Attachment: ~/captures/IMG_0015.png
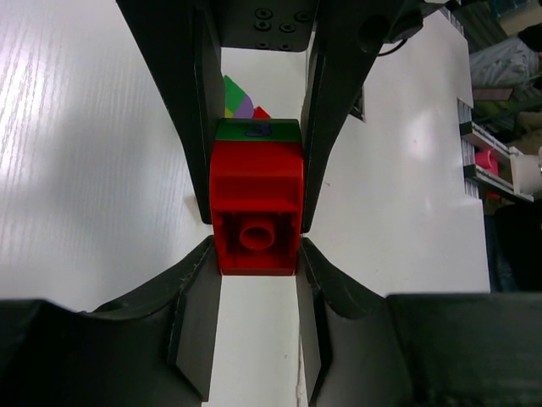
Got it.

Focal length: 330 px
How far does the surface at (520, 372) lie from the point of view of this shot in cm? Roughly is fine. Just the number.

3

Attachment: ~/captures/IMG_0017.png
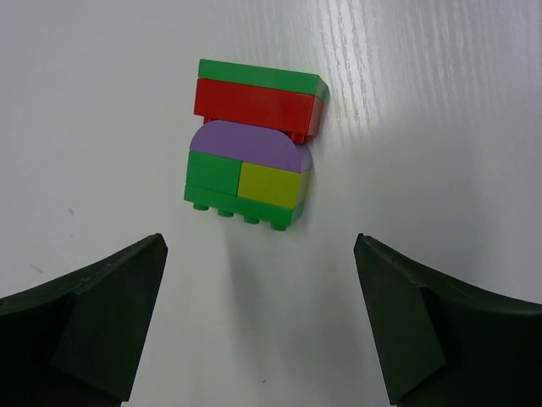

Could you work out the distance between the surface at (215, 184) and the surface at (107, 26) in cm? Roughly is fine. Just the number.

14

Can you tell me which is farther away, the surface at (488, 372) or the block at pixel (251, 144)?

block at pixel (251, 144)

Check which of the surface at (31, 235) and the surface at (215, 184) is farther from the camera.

surface at (31, 235)

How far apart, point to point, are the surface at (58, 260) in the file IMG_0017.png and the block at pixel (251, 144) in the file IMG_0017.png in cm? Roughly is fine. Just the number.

21

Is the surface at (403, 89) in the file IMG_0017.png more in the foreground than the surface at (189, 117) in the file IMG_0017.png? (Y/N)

Y.

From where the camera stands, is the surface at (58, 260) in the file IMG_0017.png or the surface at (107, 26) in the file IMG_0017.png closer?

surface at (107, 26) in the file IMG_0017.png

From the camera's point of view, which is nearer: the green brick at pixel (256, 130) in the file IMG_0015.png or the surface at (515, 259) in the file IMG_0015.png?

green brick at pixel (256, 130) in the file IMG_0015.png

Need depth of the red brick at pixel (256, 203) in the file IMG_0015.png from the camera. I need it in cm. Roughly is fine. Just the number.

12

